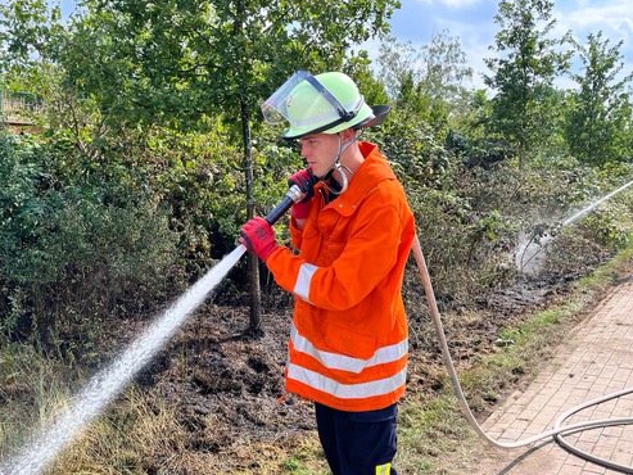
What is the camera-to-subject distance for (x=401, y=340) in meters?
2.53

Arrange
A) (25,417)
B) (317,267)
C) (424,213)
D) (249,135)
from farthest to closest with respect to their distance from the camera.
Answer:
1. (424,213)
2. (249,135)
3. (25,417)
4. (317,267)

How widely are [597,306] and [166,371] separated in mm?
5862

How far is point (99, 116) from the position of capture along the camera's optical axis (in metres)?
6.22

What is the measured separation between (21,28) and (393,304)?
16.2 ft

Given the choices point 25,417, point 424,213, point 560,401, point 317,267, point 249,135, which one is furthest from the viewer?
point 424,213

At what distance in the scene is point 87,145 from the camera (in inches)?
247

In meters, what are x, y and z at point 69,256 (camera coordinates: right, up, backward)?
(-2.07, -0.16, -5.11)

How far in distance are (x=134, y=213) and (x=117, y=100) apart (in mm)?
1016

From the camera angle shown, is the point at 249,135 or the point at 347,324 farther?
the point at 249,135

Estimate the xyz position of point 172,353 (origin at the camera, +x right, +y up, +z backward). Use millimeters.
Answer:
(-1268, -1024, -5384)

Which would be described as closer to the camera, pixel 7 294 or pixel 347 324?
pixel 347 324

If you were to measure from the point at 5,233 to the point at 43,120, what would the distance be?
5.99ft

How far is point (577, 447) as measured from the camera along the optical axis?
420 centimetres

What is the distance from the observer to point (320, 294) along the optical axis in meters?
2.28

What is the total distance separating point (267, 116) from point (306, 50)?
2977 millimetres

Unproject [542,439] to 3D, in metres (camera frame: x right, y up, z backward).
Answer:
(1.53, -1.37, -4.25)

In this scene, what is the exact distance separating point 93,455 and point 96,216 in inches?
84.4

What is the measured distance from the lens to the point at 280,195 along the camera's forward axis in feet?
19.9

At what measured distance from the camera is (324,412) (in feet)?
8.75

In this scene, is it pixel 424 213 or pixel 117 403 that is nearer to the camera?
pixel 117 403

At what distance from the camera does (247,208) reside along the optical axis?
20.0ft

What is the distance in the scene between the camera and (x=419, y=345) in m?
6.37
